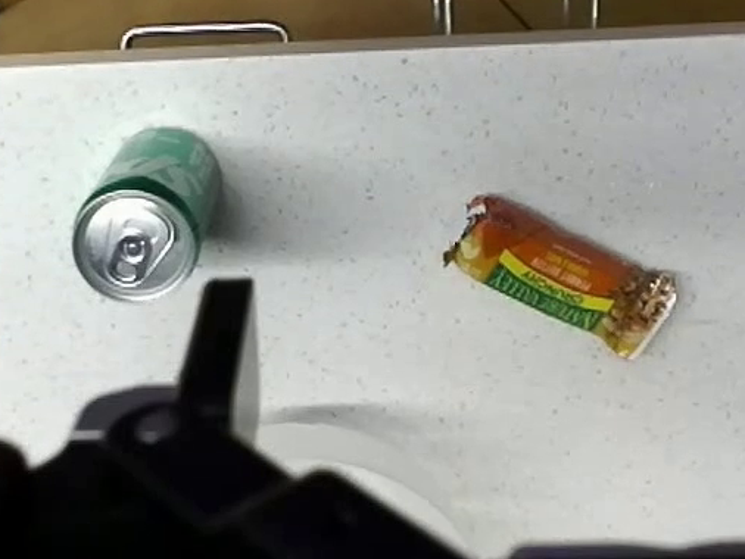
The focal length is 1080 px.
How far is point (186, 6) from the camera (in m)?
0.956
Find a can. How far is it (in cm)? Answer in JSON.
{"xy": [147, 211], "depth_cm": 47.4}
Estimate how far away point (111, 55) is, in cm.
56.0
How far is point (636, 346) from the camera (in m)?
0.588
